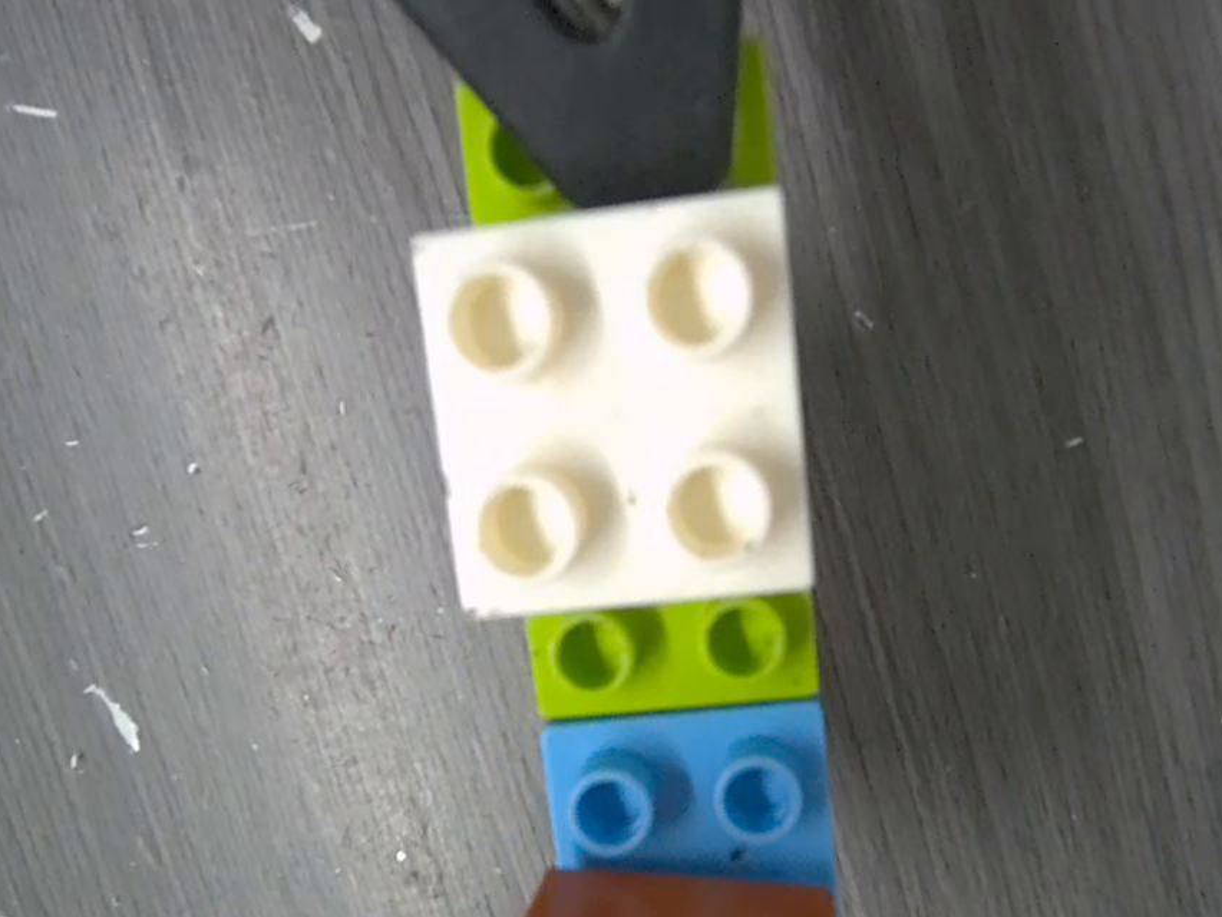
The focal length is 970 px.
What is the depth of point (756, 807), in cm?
9.8
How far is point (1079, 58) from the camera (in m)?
0.16
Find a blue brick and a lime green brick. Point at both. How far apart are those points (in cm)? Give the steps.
Blue brick: at (677, 794), depth ≈ 9.9 cm
Lime green brick: at (706, 650), depth ≈ 9.3 cm
Difference in the image plane ≈ 1.5 cm
Depth difference = 9.9 - 9.3 = 0.6 cm
Straight-line distance = √(difference in the image plane² + depth difference²) = √(1.5² + 0.6²) = 1.6 cm
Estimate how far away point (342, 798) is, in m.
0.20
